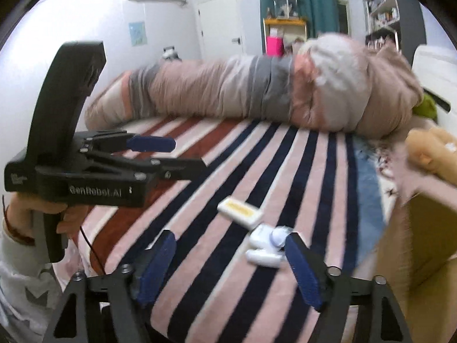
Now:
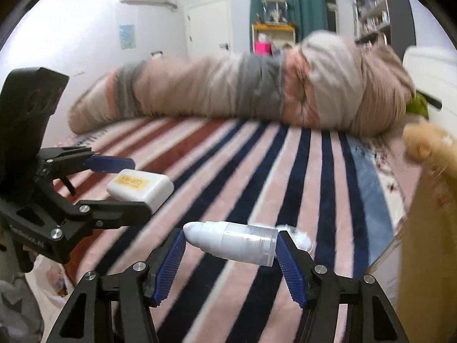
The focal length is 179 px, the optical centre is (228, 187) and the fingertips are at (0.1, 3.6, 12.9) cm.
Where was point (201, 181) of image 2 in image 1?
[213, 184]
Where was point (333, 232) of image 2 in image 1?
[326, 233]
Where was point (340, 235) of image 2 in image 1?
[333, 236]
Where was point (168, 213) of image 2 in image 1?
[184, 213]
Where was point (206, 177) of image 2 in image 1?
[217, 180]
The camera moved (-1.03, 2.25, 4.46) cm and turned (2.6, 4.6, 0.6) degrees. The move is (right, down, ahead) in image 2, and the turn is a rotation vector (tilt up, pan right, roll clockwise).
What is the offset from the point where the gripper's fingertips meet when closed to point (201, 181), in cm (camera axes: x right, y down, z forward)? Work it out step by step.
Match in image 1: (213, 184)
Lens distortion: too large to triangulate
Depth by eye ≈ 33.9 cm
Right of the camera = (x - centre x) × depth / focal length = (201 - 228) × 33.9 / 179 = -5.1 cm
Down from the camera = (y - centre y) × depth / focal length = (181 - 187) × 33.9 / 179 = -1.1 cm
From the fingertips = (right, down, depth) - fingertips = (-5.1, -1.1, 33.9) - (0.1, 3.6, 12.9) = (-5.2, -4.7, 21.0) cm
If I closed now, would that point be between the fingertips? no
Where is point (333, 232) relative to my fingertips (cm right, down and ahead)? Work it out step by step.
Match in image 1: (326, 233)
Lens distortion: noticeable, but triangulation still works here
With the camera's turn undone = (326, 233) rotated by (-2.6, -4.6, -0.6) degrees = (310, 239)
Parallax in x = 310 - 333 = -23 px
Pixels from centre = 310 - 228 = 82 px
Depth = (focal length × move right - pixels from centre × move ahead) / parallax = (179 × (-1.03) - 82 × 4.46) / (-23) = (-184.37 - 365.72) / (-23) = -550.09 / (-23) = 23.9 cm
Right of the camera ≈ 16.5 cm
Down from the camera ≈ 7.0 cm
From the fingertips = (right, down, depth) - fingertips = (16.5, 7.0, 23.9) - (0.1, 3.6, 12.9) = (16.4, 3.4, 11.0) cm
If I closed now, would that point be between the fingertips? no
